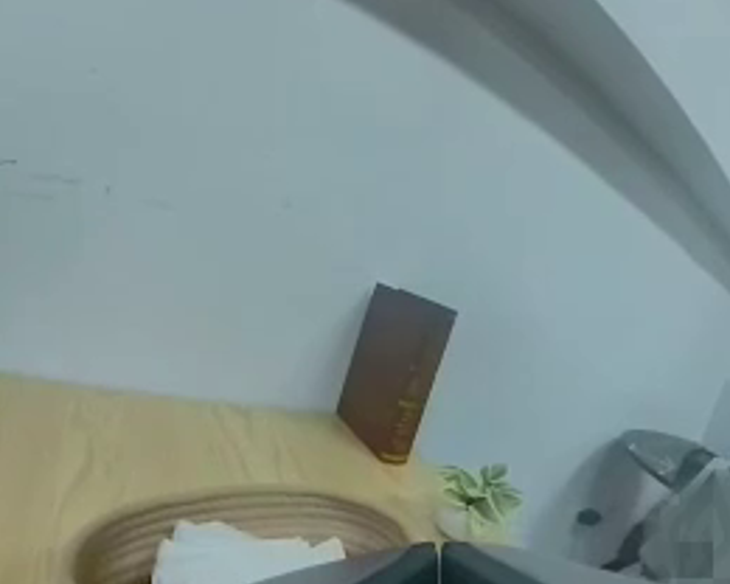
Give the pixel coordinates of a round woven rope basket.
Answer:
(130, 546)

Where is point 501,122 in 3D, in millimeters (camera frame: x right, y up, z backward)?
(232, 305, -708)

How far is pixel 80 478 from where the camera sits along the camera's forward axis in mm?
324

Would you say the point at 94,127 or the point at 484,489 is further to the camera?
the point at 94,127

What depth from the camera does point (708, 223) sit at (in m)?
1.164

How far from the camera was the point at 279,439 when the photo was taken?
0.521 m

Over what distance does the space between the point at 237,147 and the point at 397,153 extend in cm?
23.3

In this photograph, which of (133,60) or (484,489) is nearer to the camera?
(484,489)

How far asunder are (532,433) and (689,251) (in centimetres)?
83.6

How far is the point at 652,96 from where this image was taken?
2.324 ft

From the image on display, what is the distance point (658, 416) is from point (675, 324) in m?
0.372

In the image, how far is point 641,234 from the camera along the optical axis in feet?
3.205

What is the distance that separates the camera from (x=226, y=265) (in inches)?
21.95

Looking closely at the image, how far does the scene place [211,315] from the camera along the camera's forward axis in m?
0.561

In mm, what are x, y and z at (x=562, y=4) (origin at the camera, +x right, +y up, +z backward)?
(301, 477, -583)

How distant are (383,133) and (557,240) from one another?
445 millimetres

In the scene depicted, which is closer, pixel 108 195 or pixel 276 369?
pixel 108 195

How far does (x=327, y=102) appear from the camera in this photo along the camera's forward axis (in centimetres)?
57.3
